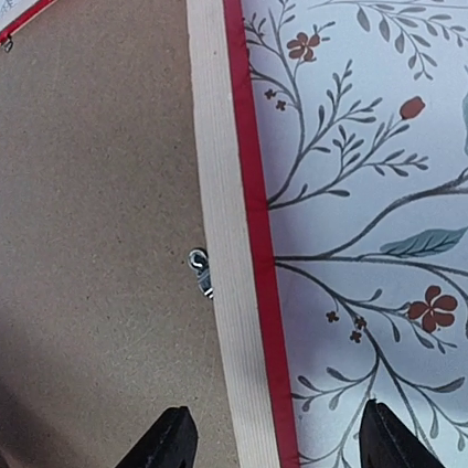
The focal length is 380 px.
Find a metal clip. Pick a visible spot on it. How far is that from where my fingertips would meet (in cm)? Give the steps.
Where the fingertips would meet: at (275, 424), depth ≈ 9.3 cm
Metal clip: at (198, 261), depth ≈ 13.6 cm
Forward = object depth − fingertip depth = 13.6 − 9.3 = 4.3 cm
Right of the fingertips ≈ -2.8 cm
Down from the fingertips ≈ -4.2 cm
Distance = √(forward² + right² + down²) = √(4.3² + (-2.8)² + (-4.2)²) = 6.6 cm
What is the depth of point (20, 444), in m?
0.18
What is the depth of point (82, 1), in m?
0.16
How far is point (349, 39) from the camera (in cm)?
12.6
